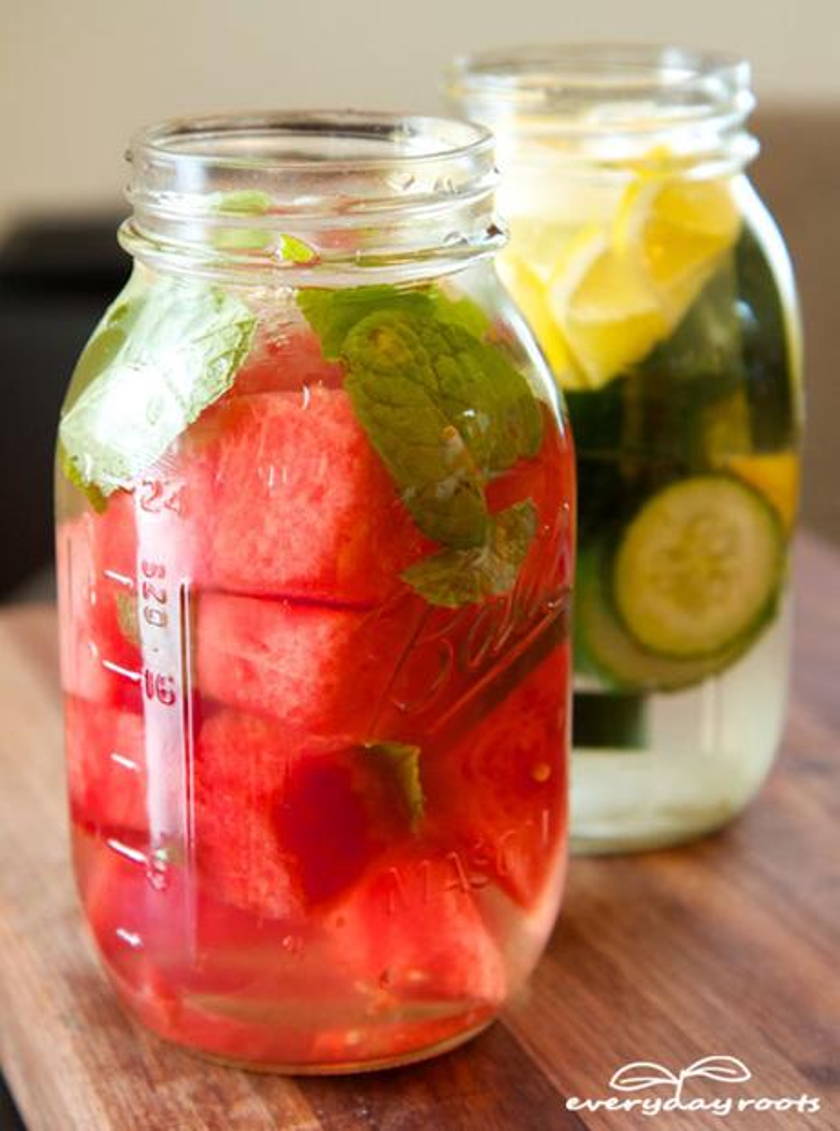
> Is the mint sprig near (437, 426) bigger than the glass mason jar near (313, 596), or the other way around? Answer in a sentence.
Physically, out of the glass mason jar near (313, 596) and the mint sprig near (437, 426), the larger is the glass mason jar.
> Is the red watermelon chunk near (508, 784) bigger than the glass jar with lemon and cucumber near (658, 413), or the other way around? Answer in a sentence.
Physically, out of the glass jar with lemon and cucumber near (658, 413) and the red watermelon chunk near (508, 784), the larger is the glass jar with lemon and cucumber.
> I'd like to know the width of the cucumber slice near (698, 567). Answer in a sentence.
To grasp the cucumber slice near (698, 567), the gripper must open about 41 millimetres.
